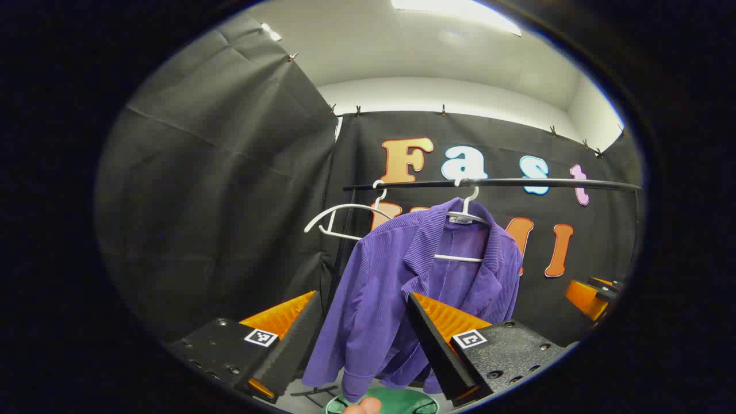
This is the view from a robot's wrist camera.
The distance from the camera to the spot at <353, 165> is 103.9 centimeters.
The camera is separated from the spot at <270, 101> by 56.2 centimeters.
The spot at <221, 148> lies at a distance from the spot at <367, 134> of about 84.8 centimeters.
